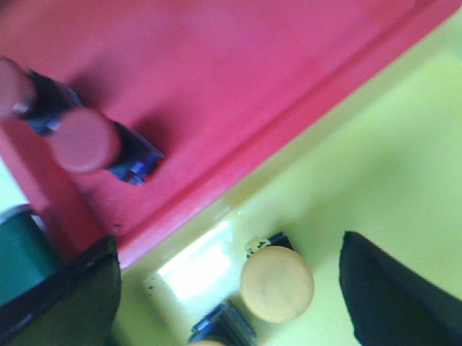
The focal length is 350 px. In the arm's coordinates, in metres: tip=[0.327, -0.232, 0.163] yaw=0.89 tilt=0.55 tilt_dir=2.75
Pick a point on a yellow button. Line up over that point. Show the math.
Yellow button: at (277, 282)
Where the gripper would land: (260, 247)
Offset right in the image ≈ 0.007 m
Offset up in the image ≈ -0.017 m
Image right, in the arm's axes = (cos(yaw), sin(yaw)) = (cos(0.89), sin(0.89)) = (0.629, 0.777)
Image up, in the arm's axes = (-sin(yaw), cos(yaw)) = (-0.777, 0.629)
Move = offset right × image right + offset up × image up = 0.007 × (0.629, 0.777) + (-0.017) × (-0.777, 0.629) = (0.018, -0.005) m
Target = tip + move = (0.327, -0.232) + (0.018, -0.005) = (0.345, -0.237) m
Distance to move = √(0.018² + (-0.005)²) = 0.019 m
Lined up before moving (within 0.02 m)? 0.019 < 0.02, so yes
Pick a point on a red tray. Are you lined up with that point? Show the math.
Red tray: at (216, 79)
Where the gripper would land: (260, 247)
Offset right in the image ≈ -0.036 m
Offset up in the image ≈ 0.123 m
Image right, in the arm's axes = (cos(yaw), sin(yaw)) = (cos(0.89), sin(0.89)) = (0.629, 0.777)
Image up, in the arm's axes = (-sin(yaw), cos(yaw)) = (-0.777, 0.629)
Move = offset right × image right + offset up × image up = -0.036 × (0.629, 0.777) + 0.123 × (-0.777, 0.629) = (-0.118, 0.049) m
Target = tip + move = (0.327, -0.232) + (-0.118, 0.049) = (0.209, -0.183) m
Distance to move = √((-0.118)² + 0.049²) = 0.128 m
Lined up (within 0.02 m)? 0.128 ≥ 0.02, so no
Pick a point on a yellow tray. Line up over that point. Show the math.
Yellow tray: at (390, 151)
Where the gripper would land: (260, 247)
Offset right in the image ≈ 0.085 m
Offset up in the image ≈ 0.061 m
Image right, in the arm's axes = (cos(yaw), sin(yaw)) = (cos(0.89), sin(0.89)) = (0.629, 0.777)
Image up, in the arm's axes = (-sin(yaw), cos(yaw)) = (-0.777, 0.629)
Move = offset right × image right + offset up × image up = 0.085 × (0.629, 0.777) + 0.061 × (-0.777, 0.629) = (0.006, 0.104) m
Target = tip + move = (0.327, -0.232) + (0.006, 0.104) = (0.333, -0.128) m
Distance to move = √(0.006² + 0.104²) = 0.104 m
Lined up before moving (within 0.02 m)? 0.104 ≥ 0.02, so no
